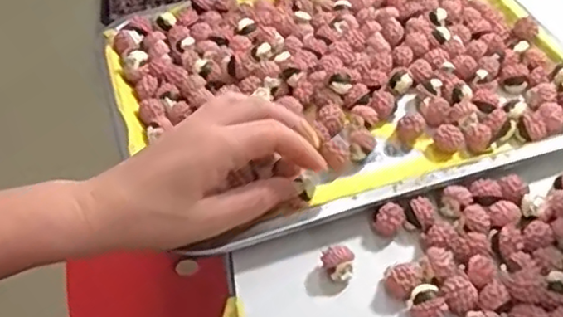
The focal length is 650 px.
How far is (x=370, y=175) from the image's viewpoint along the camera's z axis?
44.5 cm

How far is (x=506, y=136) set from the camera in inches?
18.42

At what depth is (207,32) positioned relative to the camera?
542 millimetres

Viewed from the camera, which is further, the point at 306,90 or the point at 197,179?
the point at 306,90

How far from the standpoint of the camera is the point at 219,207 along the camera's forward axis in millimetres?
383

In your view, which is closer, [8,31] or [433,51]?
[433,51]

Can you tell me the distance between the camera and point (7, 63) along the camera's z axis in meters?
2.38

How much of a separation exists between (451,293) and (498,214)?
0.07 m

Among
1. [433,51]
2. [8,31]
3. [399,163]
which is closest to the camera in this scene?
[399,163]

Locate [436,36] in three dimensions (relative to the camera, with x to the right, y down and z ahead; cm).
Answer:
(12.6, -10.0, 52.7)

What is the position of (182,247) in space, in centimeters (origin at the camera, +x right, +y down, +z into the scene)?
(-5.8, 5.2, 38.7)

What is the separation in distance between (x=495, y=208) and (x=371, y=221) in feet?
0.26

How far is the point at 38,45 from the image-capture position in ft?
7.75

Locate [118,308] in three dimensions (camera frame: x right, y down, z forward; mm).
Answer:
(-178, 162, 717)

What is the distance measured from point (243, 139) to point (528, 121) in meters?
0.22

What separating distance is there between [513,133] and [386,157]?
94 millimetres

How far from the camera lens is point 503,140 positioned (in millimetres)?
468

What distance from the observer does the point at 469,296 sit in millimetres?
374

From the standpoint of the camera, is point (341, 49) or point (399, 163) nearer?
point (399, 163)

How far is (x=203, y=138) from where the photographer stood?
1.217ft

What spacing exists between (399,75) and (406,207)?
0.12 meters

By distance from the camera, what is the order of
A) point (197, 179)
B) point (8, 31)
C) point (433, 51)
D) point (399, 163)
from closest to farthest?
point (197, 179) < point (399, 163) < point (433, 51) < point (8, 31)

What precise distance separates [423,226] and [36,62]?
2.26 m
